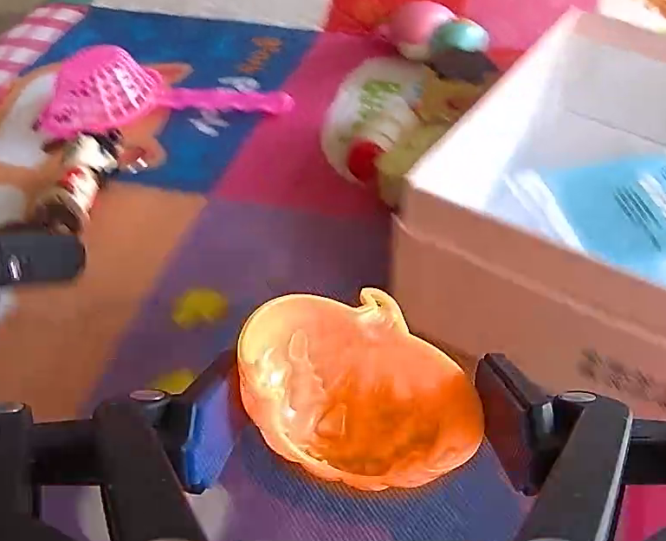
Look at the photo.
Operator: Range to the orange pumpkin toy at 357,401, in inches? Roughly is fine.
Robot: Around 5 inches.
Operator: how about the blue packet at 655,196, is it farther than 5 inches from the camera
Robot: Yes
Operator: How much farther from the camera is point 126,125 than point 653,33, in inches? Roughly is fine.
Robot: Estimated 3 inches.
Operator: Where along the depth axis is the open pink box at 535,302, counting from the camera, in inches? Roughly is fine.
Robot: Estimated at 8 inches.
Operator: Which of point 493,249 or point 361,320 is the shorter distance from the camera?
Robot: That's point 361,320.
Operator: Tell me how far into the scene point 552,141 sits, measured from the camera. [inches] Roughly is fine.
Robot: Roughly 13 inches.
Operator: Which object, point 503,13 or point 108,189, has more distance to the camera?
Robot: Point 503,13 lies farther out.
